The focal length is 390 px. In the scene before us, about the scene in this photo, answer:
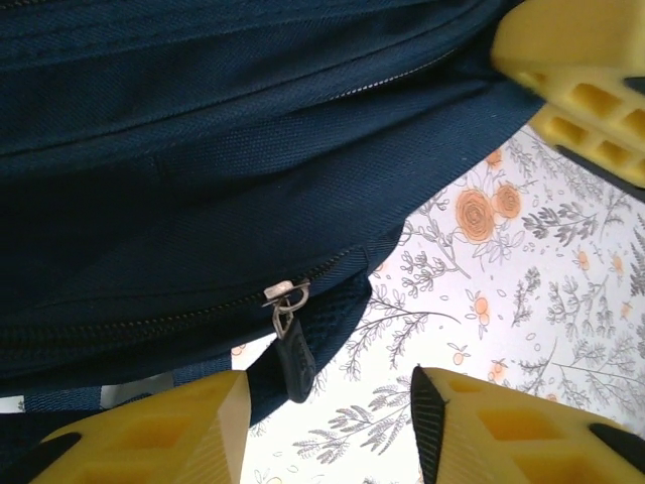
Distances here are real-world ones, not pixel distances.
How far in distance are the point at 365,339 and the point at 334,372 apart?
27 millimetres

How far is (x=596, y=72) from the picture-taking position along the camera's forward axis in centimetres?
8.3

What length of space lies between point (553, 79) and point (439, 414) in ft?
0.268

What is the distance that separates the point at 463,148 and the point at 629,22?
0.041m

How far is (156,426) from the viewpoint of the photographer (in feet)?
0.232

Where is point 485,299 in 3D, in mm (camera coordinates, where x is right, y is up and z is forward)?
(114, -41, 280)

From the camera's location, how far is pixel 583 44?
8.5cm

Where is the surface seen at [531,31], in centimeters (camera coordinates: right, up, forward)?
(5.1, 5.3, 9.7)

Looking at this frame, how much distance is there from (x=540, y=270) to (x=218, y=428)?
1.026 ft

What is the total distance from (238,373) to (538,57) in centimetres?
10.2

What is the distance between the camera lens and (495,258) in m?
0.291

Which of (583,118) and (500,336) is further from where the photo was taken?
(500,336)

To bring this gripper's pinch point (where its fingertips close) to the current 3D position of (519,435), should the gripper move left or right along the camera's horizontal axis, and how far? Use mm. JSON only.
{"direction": "right", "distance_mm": 34}

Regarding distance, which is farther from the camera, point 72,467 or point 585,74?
point 585,74

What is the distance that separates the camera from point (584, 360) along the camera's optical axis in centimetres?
32.8

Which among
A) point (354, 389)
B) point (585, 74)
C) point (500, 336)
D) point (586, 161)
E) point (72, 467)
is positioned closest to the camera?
point (72, 467)

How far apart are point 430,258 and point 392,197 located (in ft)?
0.553

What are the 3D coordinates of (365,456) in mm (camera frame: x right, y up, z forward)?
(22, -120, 219)

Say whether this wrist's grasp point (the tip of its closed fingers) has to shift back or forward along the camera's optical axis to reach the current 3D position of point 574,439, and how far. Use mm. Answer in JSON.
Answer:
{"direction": "back", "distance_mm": 34}

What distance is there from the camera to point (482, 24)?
0.350ft

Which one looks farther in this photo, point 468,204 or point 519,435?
point 468,204

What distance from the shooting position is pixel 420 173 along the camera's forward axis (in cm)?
10.3

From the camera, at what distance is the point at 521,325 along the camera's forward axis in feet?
0.971

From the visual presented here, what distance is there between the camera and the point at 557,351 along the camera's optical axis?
0.313m

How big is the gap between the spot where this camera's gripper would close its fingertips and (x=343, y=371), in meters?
0.132

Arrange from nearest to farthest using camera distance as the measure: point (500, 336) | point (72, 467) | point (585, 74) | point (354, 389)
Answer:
1. point (72, 467)
2. point (585, 74)
3. point (354, 389)
4. point (500, 336)

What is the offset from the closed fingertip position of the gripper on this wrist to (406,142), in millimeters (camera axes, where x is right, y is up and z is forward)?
(19, 60, 7)
